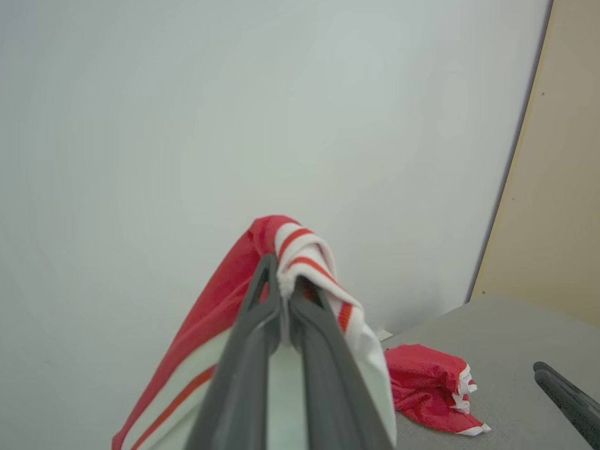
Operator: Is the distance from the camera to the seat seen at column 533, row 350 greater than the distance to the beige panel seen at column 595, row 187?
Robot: No.
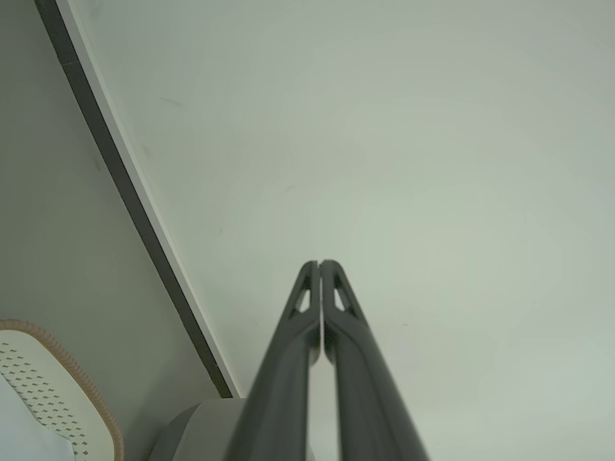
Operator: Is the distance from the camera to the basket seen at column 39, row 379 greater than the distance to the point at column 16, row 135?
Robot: No.
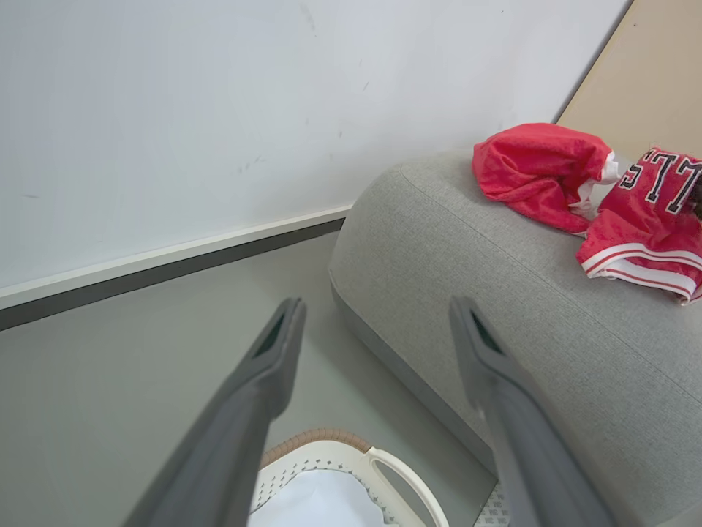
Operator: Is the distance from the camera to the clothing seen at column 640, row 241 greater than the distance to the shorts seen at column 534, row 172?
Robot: No.
